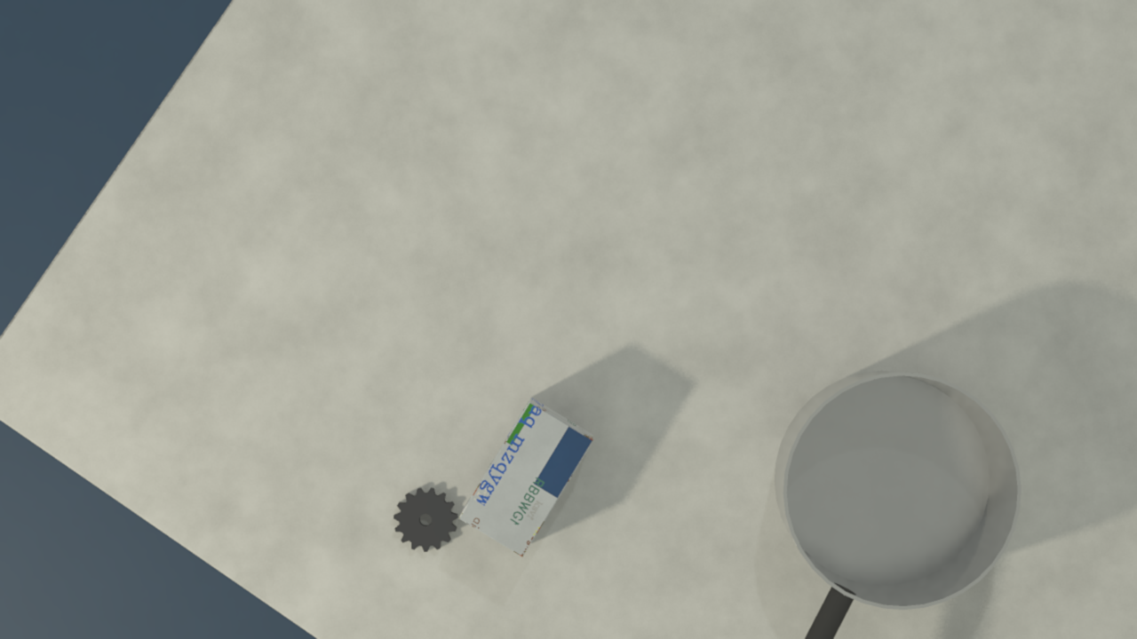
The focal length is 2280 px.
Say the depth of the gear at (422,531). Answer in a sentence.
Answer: Measured from the camera, the gear at (422,531) is 2.02 m away.
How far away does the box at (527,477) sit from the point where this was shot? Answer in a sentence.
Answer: The box at (527,477) has a depth from the camera of 1.95 m.
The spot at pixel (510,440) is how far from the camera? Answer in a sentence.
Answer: The depth of the spot at pixel (510,440) is 1.95 m.
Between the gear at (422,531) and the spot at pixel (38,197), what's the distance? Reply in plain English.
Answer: Straight-line distance, the gear at (422,531) to the spot at pixel (38,197): 0.87 m.
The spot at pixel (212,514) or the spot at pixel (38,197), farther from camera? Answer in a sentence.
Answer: Checking the spot at pixel (212,514) against the spot at pixel (38,197), the farther from the camera turns out to be the spot at pixel (38,197).
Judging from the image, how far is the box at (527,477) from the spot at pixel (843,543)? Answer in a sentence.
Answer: The straight-line distance between the box at (527,477) and the spot at pixel (843,543) is 0.30 m.
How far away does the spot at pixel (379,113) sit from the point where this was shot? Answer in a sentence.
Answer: The image puts the spot at pixel (379,113) at a depth of 2.02 m.
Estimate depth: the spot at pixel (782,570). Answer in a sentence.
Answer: The scene depth at the spot at pixel (782,570) is 2.03 m.
